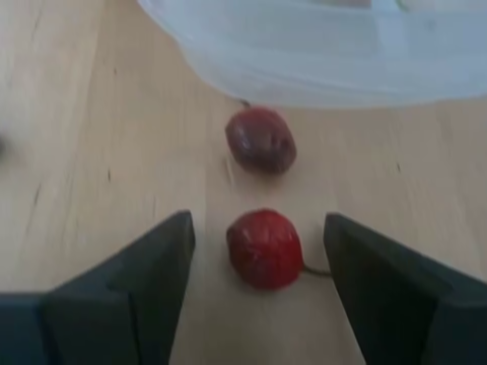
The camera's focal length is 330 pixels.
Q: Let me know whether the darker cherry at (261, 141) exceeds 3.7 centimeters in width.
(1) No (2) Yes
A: 1
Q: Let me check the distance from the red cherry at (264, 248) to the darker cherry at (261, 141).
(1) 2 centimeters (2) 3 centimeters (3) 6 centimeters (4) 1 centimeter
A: 2
